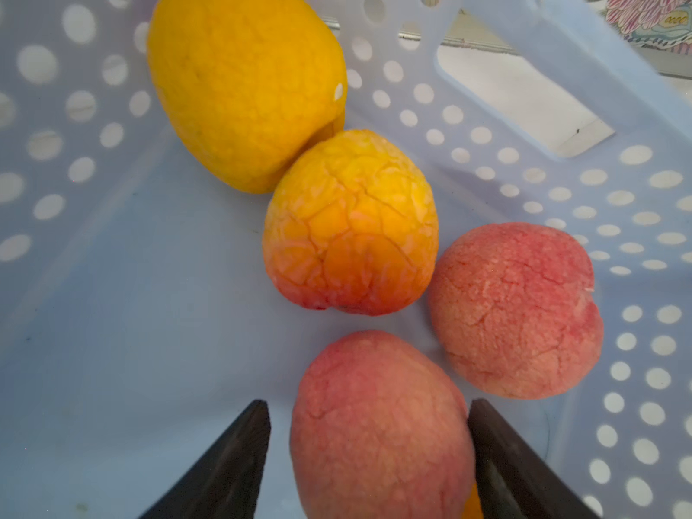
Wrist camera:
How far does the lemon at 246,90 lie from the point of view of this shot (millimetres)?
79 mm
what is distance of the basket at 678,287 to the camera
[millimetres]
122 mm
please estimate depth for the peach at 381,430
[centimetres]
7.9 cm
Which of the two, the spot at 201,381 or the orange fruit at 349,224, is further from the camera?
the spot at 201,381
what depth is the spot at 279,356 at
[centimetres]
12.2 cm
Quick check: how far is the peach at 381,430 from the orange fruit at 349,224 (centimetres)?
5.3 cm
